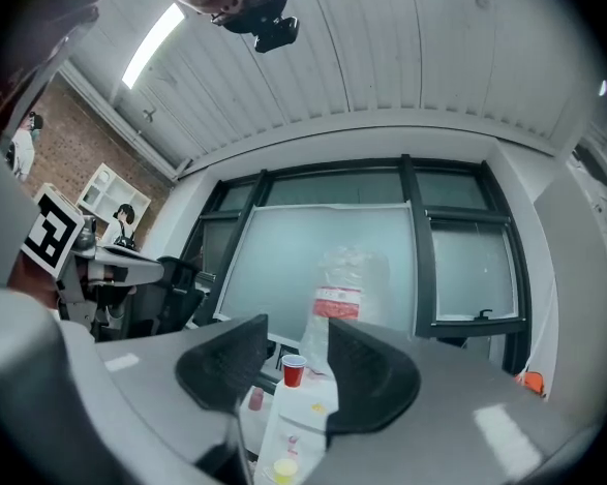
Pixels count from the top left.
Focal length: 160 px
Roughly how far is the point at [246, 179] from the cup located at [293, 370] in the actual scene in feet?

7.7 feet

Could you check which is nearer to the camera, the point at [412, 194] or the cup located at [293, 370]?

the cup located at [293, 370]

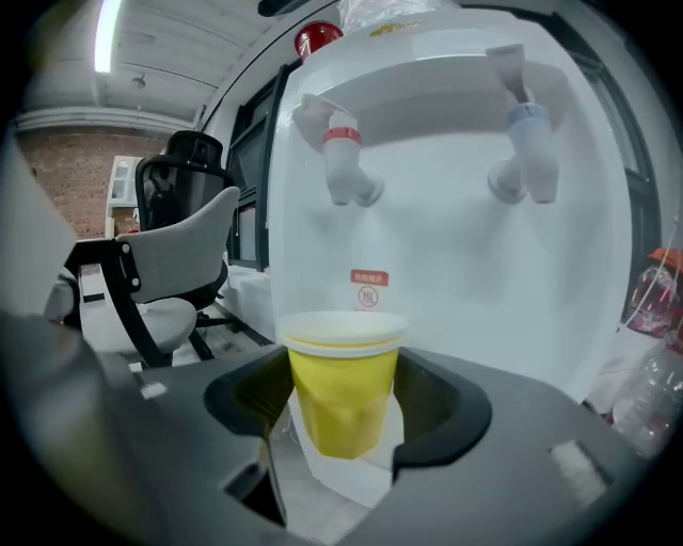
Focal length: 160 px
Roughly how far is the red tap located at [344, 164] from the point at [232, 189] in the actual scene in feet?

1.4 feet

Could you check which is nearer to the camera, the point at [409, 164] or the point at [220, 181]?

the point at [409, 164]

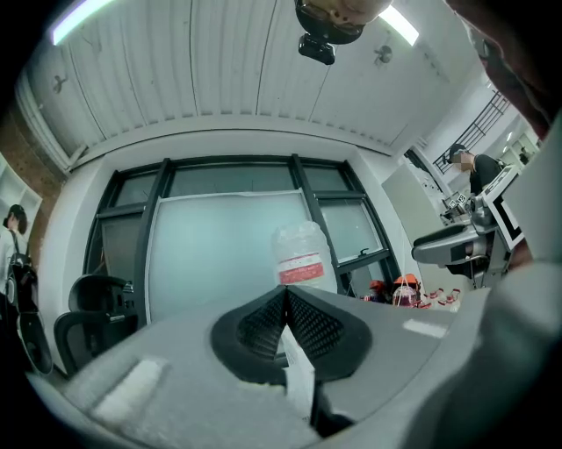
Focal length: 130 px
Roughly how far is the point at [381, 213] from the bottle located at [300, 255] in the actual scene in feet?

5.1 feet

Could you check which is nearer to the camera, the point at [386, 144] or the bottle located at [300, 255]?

the bottle located at [300, 255]

